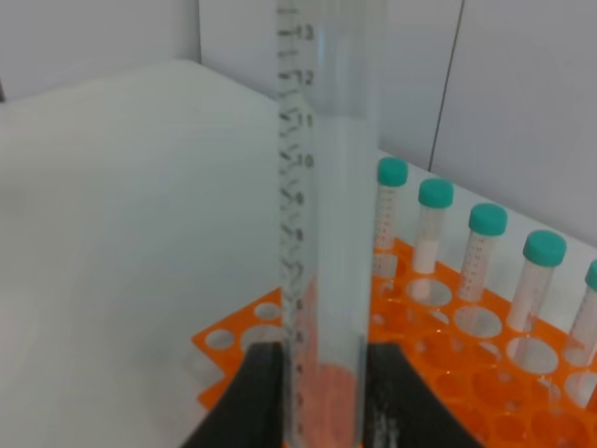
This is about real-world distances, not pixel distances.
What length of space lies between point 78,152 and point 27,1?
0.586 feet

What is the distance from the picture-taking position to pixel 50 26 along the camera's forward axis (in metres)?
0.683

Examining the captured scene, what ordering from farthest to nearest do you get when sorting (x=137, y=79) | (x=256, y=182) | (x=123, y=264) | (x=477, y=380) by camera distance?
(x=137, y=79) > (x=256, y=182) > (x=123, y=264) > (x=477, y=380)

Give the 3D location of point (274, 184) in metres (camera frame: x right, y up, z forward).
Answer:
(-0.022, 0.037, 0.584)

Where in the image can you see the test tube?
(322, 217)

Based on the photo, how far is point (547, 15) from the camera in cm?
48.9

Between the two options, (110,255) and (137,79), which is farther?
(137,79)

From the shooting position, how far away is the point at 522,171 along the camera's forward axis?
557 millimetres

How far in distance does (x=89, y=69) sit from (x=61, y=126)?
0.122 m

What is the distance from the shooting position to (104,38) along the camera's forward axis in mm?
734

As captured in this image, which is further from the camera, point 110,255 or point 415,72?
point 415,72

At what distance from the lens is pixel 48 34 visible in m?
0.686

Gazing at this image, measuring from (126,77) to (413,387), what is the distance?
2.389 feet

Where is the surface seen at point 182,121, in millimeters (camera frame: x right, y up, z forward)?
(-125, 110, 676)

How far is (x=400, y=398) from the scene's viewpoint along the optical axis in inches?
3.62

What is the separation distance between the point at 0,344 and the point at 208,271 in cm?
14.7

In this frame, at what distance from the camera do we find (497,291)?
1.564ft

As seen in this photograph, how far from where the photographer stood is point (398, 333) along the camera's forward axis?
38.8 centimetres
